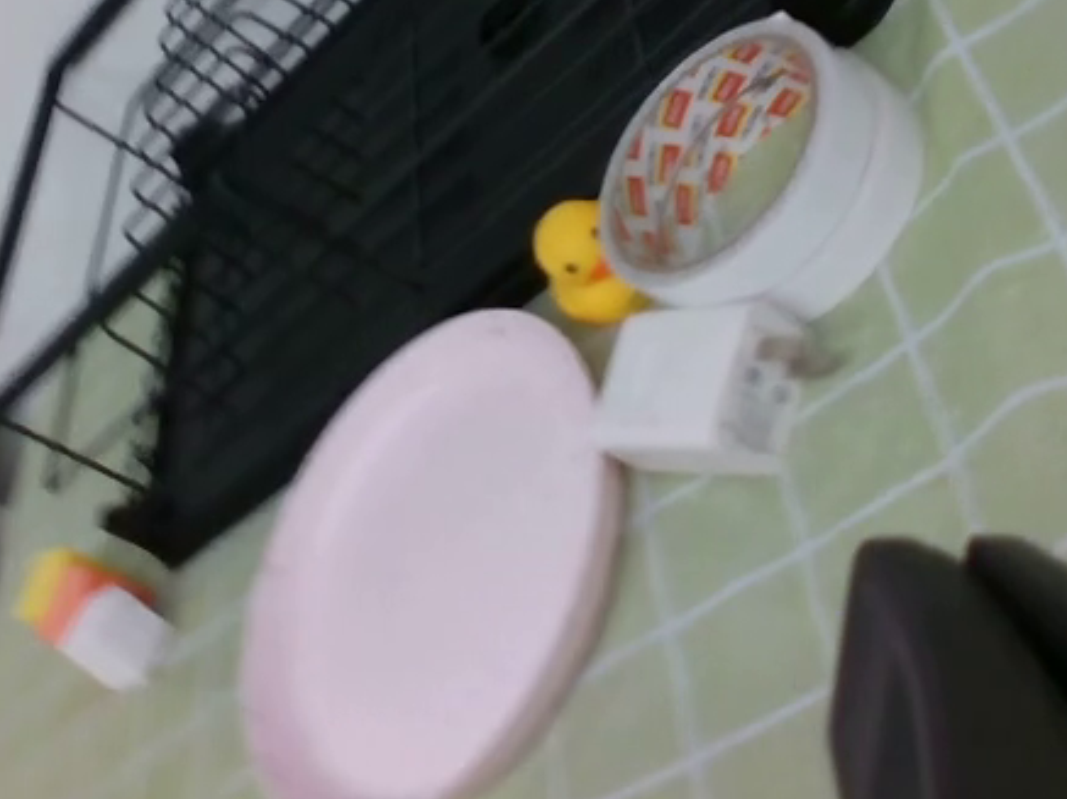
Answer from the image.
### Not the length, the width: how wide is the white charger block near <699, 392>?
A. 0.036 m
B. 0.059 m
B. 0.059 m

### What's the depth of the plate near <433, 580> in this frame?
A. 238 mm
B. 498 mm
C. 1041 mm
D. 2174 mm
B. 498 mm

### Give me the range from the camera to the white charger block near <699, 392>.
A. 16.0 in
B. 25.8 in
A. 16.0 in

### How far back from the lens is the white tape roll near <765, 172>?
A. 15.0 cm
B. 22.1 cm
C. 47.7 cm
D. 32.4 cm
C. 47.7 cm

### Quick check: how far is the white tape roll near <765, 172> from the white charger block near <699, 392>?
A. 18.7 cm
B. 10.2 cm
B. 10.2 cm

